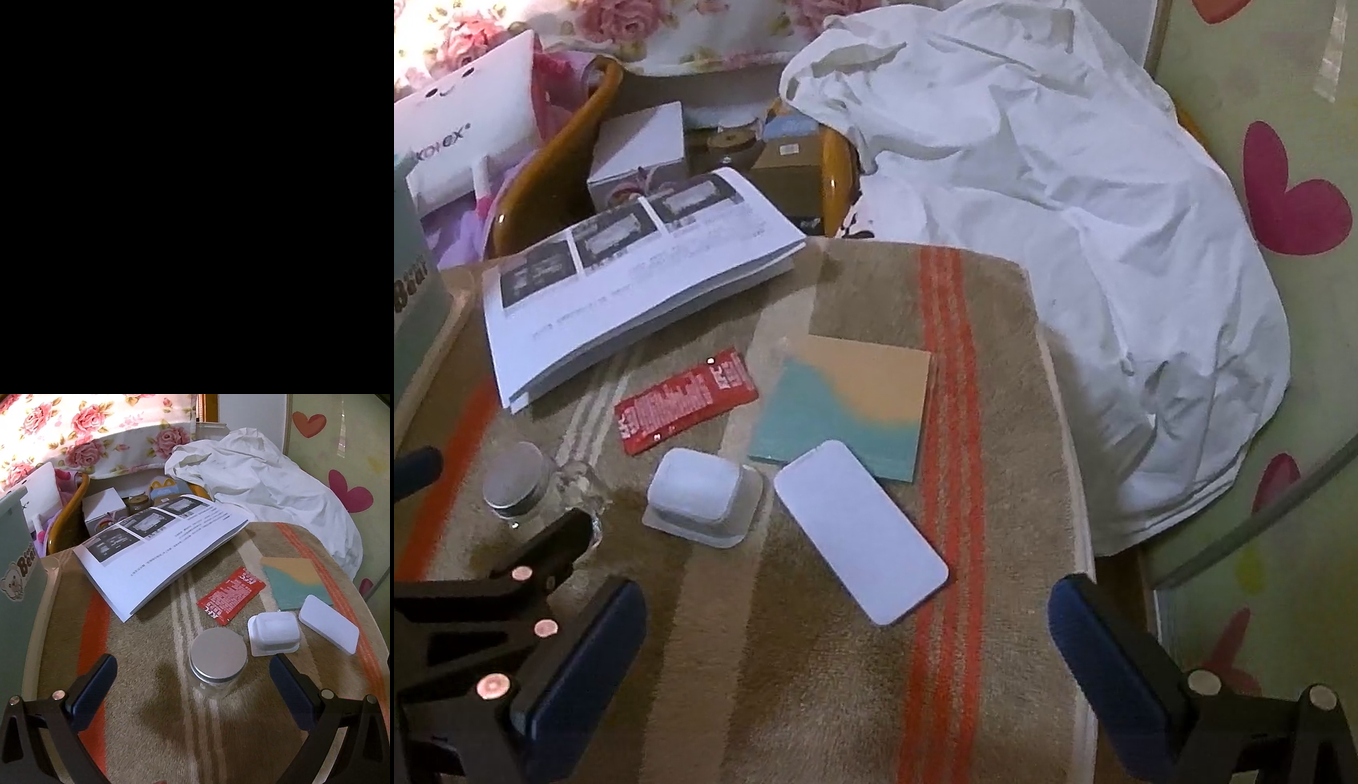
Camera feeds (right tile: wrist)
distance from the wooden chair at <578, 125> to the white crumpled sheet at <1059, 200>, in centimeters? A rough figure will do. 74 cm
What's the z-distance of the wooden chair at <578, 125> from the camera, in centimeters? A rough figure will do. 62 cm
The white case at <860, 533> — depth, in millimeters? 222 mm
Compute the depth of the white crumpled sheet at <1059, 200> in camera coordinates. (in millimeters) 550 mm
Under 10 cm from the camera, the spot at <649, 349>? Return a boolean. false
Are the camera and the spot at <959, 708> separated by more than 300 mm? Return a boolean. false
